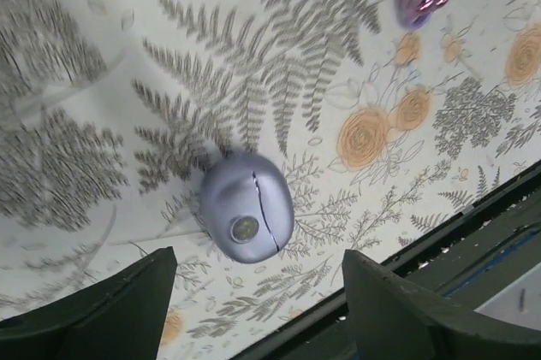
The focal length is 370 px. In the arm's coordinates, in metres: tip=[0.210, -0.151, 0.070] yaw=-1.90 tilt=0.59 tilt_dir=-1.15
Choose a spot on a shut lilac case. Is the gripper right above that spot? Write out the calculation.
Shut lilac case: at (245, 208)
Spot straight below the gripper: (217, 208)
Gap right in the image ≈ 0.014 m
Gap up in the image ≈ 0.000 m
Image right, in the arm's axes = (cos(yaw), sin(yaw)) = (cos(-1.90), sin(-1.90)) = (-0.323, -0.946)
Image up, in the arm's axes = (-sin(yaw), cos(yaw)) = (0.946, -0.323)
Move = gap right × image right + gap up × image up = 0.014 × (-0.323, -0.946) + 0.000 × (0.946, -0.323) = (-0.005, -0.013) m
Target = tip + move = (0.210, -0.151) + (-0.005, -0.013) = (0.205, -0.164) m
Length of the move = √((-0.005)² + (-0.013)²) = 0.014 m
Lined up (within 0.02 m)? 0.014 < 0.02, so yes
